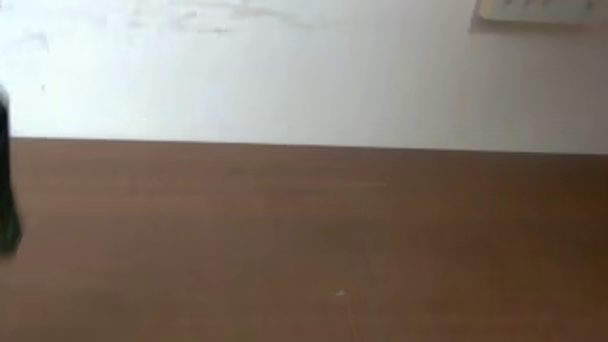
Please tell me the depth of the surface at 336,34 as seen from the camera. Measure in mm.
Answer: Approx. 623 millimetres
Could you check which is nearer to the camera, the surface at 562,250 or the surface at 522,136?
Answer: The surface at 562,250
Is the surface at 29,42 nearer the camera than the surface at 310,124, or is it the reverse?
Answer: The surface at 29,42
please estimate depth for the surface at 507,250
Measure in mm.
Answer: Approx. 518 millimetres
